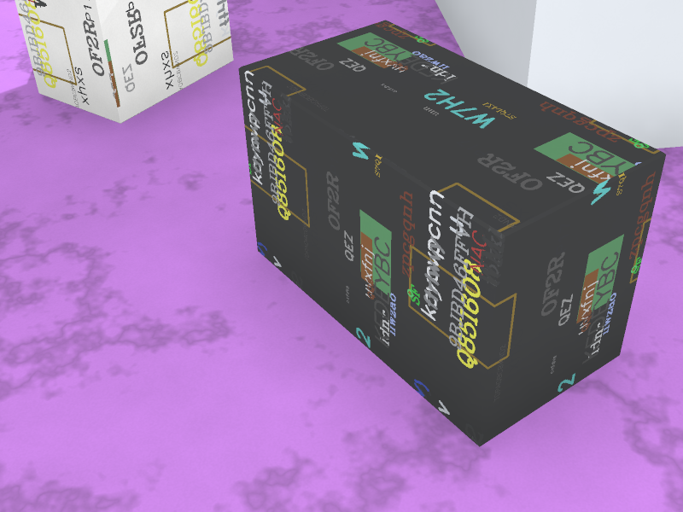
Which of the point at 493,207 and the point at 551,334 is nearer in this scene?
the point at 493,207

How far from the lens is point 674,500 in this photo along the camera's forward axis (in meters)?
0.245

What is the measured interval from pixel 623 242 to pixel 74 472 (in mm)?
175

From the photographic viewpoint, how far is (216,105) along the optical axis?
1.448 feet

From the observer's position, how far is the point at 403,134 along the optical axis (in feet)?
0.835

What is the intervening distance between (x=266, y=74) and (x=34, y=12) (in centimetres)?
19.0

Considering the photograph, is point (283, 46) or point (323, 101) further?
point (283, 46)

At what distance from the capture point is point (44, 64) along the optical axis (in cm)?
43.9

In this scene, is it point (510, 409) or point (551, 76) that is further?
point (551, 76)

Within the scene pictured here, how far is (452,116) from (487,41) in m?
0.181

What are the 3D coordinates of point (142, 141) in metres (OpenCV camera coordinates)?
(-0.095, -0.055, 0.414)

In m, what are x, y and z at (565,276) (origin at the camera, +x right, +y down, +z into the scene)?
(0.062, 0.006, 0.242)

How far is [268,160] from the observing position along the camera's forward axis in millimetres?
303

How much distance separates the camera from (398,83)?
0.281 meters

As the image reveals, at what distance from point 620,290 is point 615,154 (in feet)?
0.154

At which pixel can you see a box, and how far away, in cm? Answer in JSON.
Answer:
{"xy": [448, 218], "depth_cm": 22.9}

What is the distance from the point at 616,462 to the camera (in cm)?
25.6

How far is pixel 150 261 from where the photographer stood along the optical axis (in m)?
0.339
